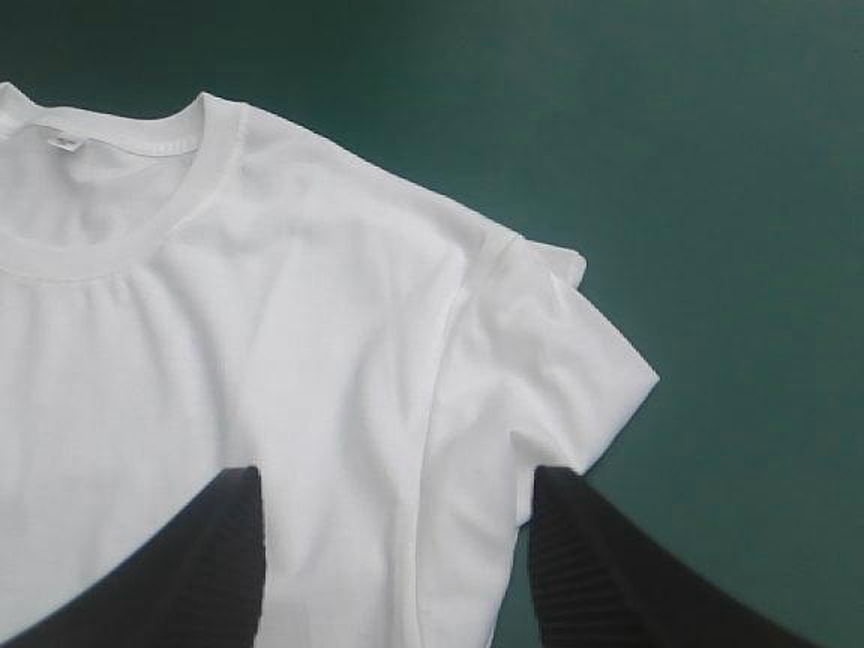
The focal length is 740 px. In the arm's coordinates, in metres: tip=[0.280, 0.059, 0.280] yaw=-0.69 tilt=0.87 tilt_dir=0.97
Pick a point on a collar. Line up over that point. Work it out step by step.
Collar: at (107, 194)
Where the gripper would land: (431, 646)
Offset right in the image ≈ -0.175 m
Offset up in the image ≈ 0.231 m
Image right, in the arm's axes = (cos(yaw), sin(yaw)) = (cos(-0.69), sin(-0.69)) = (0.771, -0.637)
Image up, in the arm's axes = (-sin(yaw), cos(yaw)) = (0.637, 0.771)
Move = offset right × image right + offset up × image up = -0.175 × (0.771, -0.637) + 0.231 × (0.637, 0.771) = (0.012, 0.290) m
Target = tip + move = (0.280, 0.059) + (0.012, 0.290) = (0.292, 0.349) m
Length of the move = √(0.012² + 0.290²) = 0.290 m
Already lined up (within 0.02 m)? 0.290 ≥ 0.02, so no
